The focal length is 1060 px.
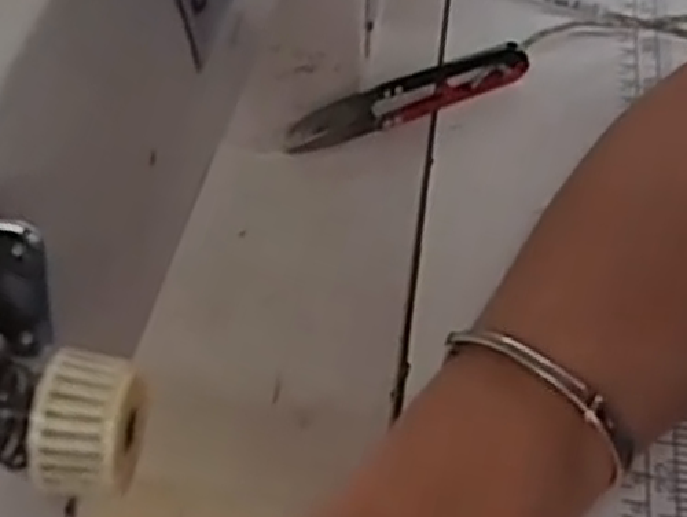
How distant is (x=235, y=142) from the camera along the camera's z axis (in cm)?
40.7

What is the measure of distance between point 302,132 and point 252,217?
40 millimetres

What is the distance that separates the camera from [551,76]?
0.440 metres

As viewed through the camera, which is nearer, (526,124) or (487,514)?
(487,514)

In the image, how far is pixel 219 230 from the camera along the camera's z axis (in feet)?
1.283

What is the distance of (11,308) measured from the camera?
12.4cm

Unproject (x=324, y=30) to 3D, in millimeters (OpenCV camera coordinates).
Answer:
(-7, -80, 371)

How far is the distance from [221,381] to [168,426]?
2.3cm

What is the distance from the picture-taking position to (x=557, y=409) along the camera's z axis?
0.948ft

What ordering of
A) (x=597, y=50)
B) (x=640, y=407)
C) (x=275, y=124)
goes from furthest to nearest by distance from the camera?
1. (x=597, y=50)
2. (x=275, y=124)
3. (x=640, y=407)

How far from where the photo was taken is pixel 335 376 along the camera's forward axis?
1.170ft

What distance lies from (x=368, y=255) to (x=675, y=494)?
0.135m

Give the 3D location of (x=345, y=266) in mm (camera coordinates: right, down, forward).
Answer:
(1, 3, 385)

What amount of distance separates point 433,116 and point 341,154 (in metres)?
0.043

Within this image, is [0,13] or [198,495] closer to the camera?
[0,13]

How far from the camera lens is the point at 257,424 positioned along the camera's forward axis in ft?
1.138

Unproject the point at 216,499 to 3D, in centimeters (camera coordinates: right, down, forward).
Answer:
(-3.9, 7.5, 33.0)

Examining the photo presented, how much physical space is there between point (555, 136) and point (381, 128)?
0.076m

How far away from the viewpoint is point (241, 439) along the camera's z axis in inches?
13.53

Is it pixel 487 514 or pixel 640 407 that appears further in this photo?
pixel 640 407

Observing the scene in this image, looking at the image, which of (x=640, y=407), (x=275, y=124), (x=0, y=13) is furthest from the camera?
(x=275, y=124)

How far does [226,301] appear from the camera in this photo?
372mm

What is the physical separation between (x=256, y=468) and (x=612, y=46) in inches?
9.45
